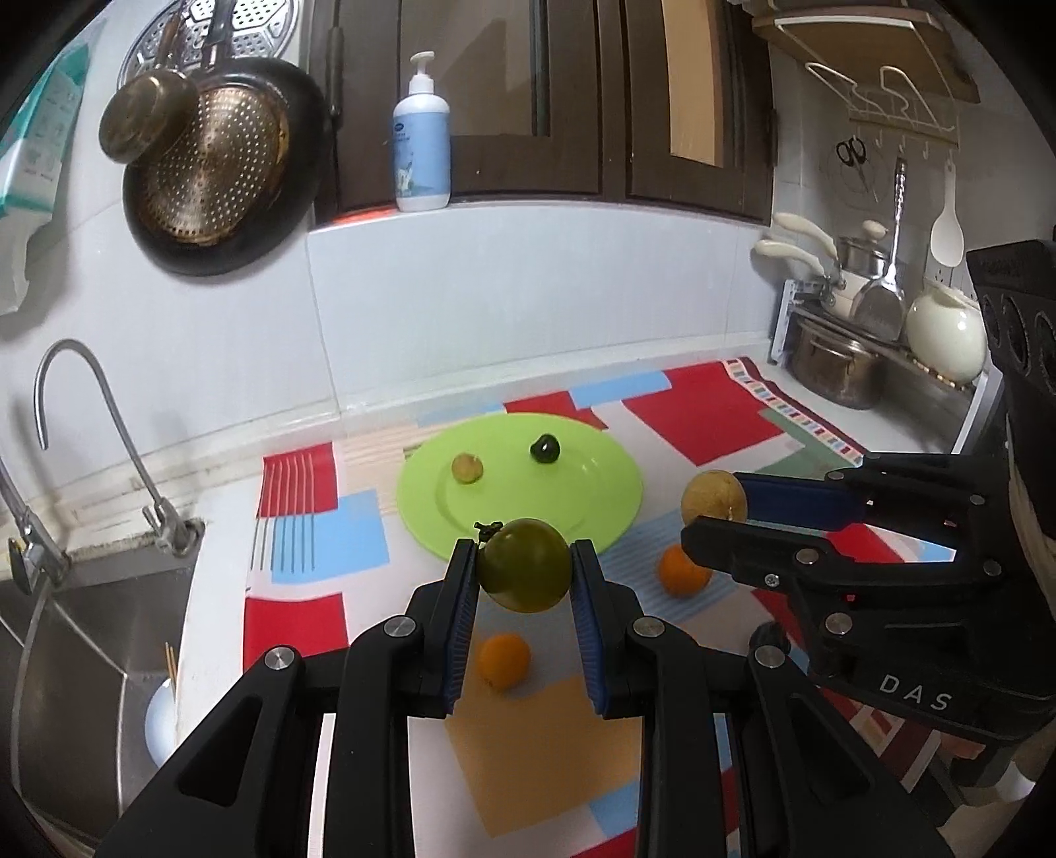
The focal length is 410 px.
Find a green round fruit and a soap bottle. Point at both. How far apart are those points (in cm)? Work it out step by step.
Green round fruit: pixel (526, 565), depth ≈ 10.5 cm
Soap bottle: pixel (421, 138), depth ≈ 31.0 cm
Offset across the image ≈ 35.6 cm
Depth offset = 31.0 - 10.5 = 20.5 cm
Total distance = √(offset across the image² + depth offset²) = √(35.6² + 20.5²) = 41.1 cm
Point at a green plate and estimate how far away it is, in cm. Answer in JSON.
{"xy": [594, 507], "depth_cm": 34.7}
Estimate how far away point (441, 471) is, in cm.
38.6
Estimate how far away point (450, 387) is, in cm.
46.9
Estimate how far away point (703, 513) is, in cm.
13.1
